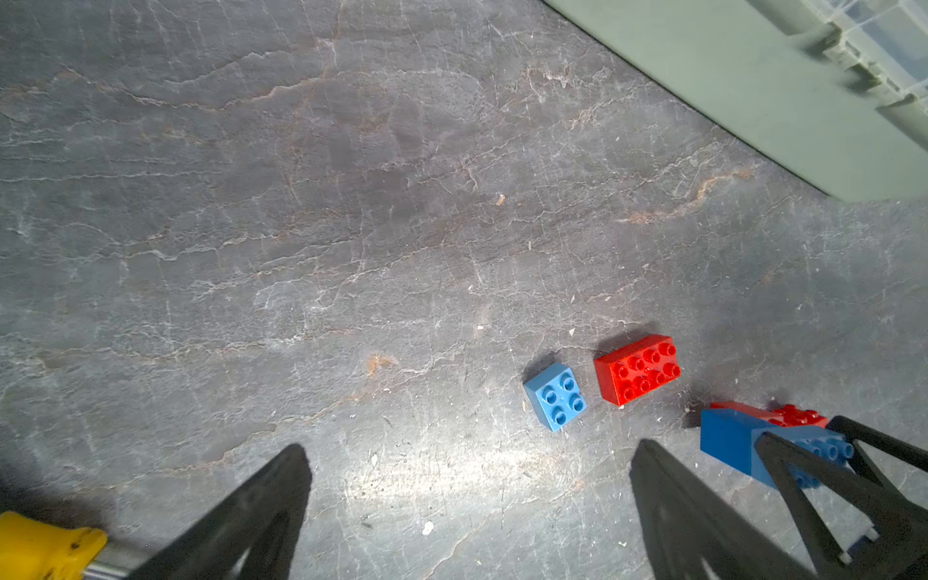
Operator: Align with the blue brick at (556, 397): left or right?
Robot: From what I can see, right.
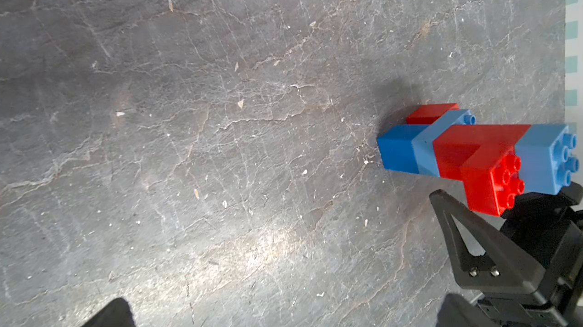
Operator: Align with the light-blue lego brick at (549, 165): left or right?
Robot: From what I can see, right.
